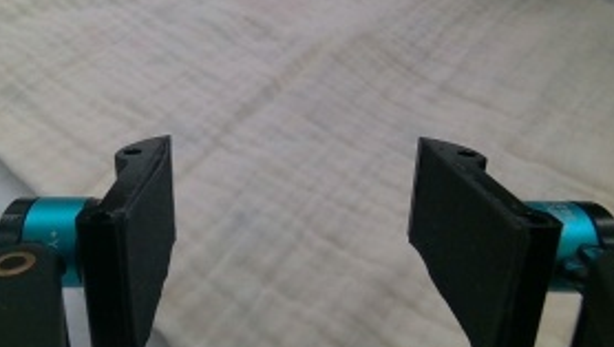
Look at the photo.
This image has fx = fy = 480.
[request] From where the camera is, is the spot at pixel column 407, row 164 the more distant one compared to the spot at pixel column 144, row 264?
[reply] yes
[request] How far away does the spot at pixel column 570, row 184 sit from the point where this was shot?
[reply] 20.4 cm
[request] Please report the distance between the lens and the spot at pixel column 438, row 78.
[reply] 23.2 cm
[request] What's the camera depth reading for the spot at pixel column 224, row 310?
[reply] 14.8 cm
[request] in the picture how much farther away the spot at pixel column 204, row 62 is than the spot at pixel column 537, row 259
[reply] 13.9 cm
